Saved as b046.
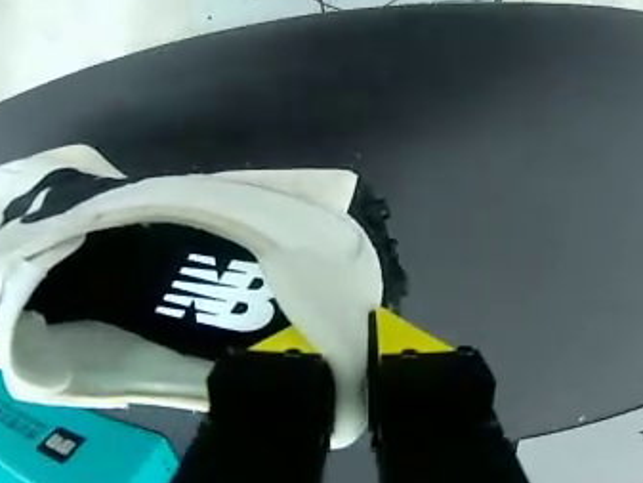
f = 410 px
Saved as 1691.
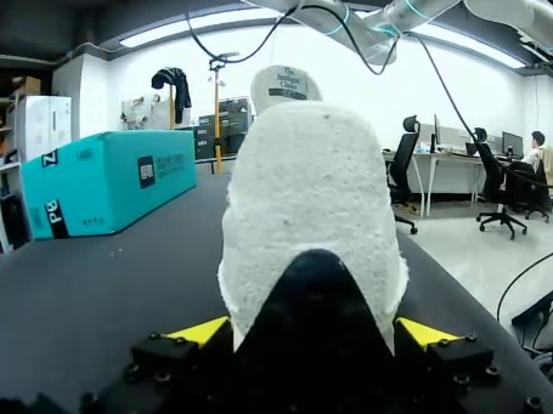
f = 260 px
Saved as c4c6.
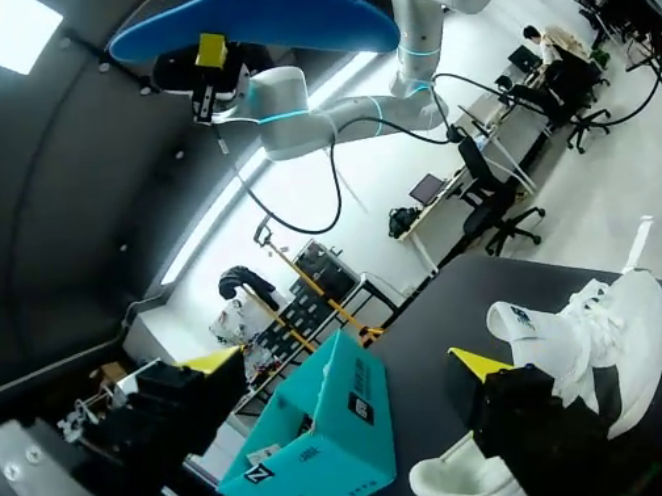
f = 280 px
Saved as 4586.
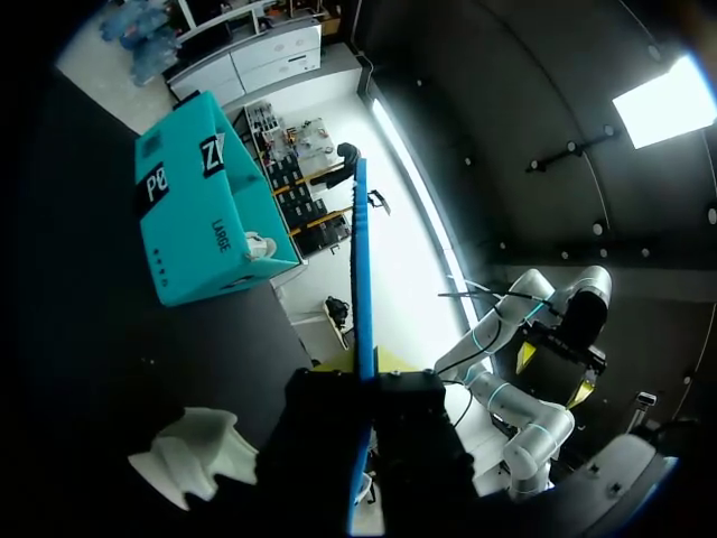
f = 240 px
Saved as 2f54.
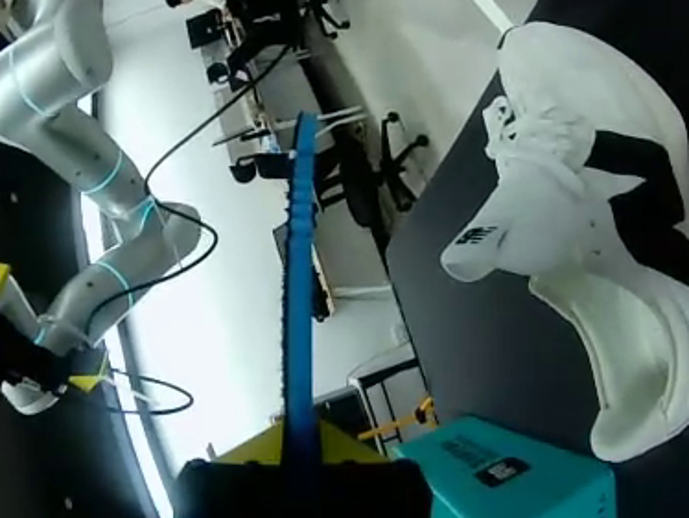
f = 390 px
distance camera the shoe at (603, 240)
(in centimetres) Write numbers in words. Seventeen centimetres
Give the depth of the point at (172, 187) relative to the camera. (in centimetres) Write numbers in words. Three hundred twenty-one centimetres
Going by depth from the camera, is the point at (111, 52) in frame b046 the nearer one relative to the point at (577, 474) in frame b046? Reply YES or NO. NO
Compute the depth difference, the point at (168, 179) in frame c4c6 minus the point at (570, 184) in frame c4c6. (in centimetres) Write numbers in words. One hundred thirty-nine centimetres
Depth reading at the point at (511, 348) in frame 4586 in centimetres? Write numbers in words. Three hundred twenty-three centimetres
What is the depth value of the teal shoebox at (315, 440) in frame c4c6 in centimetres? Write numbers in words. Twenty-eight centimetres
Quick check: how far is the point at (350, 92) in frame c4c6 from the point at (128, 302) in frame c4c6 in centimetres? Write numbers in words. Four hundred centimetres
